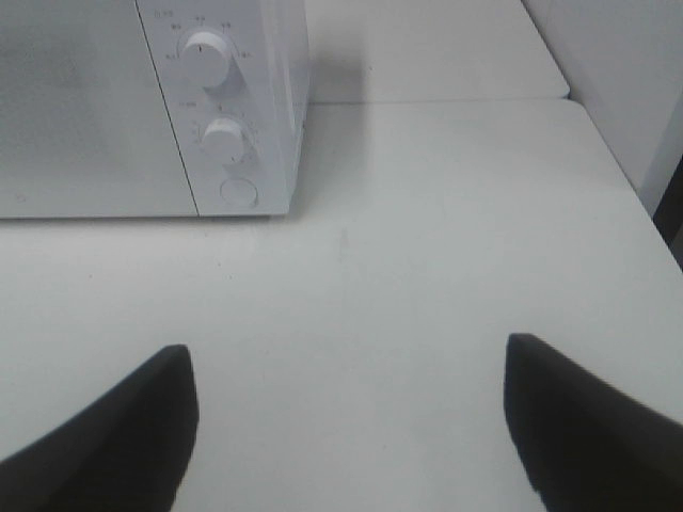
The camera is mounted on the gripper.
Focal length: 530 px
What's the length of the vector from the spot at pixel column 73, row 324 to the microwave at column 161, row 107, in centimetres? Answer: approximately 19.4 cm
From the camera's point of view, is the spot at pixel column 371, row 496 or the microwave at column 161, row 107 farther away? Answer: the microwave at column 161, row 107
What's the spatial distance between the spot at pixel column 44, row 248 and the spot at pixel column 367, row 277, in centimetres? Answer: approximately 30.6 cm
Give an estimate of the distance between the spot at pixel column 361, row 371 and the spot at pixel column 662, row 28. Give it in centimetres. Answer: approximately 42.4 cm
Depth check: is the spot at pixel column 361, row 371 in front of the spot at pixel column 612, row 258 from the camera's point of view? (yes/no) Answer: yes
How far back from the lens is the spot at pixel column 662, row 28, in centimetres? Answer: approximately 50.5 cm
